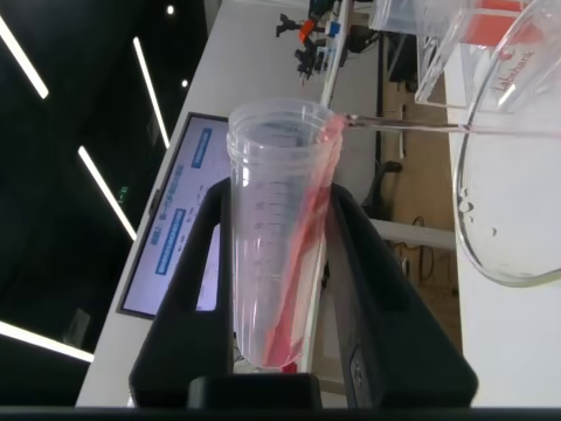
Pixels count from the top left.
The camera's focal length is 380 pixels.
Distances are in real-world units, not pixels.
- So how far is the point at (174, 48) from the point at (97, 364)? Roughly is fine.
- 5.4 m
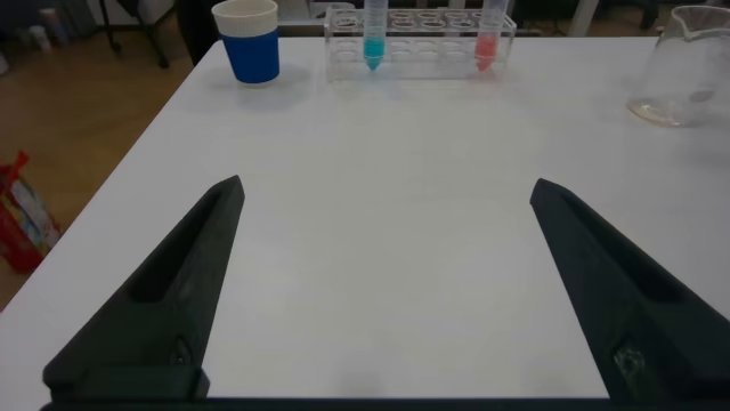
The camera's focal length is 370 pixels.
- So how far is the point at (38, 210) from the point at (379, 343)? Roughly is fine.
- 1.3 m
